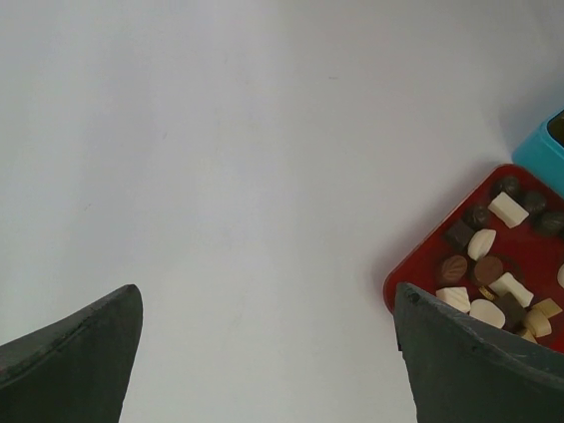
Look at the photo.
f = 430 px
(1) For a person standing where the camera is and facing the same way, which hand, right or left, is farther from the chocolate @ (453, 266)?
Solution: left
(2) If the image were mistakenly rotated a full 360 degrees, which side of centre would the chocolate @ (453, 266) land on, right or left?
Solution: right
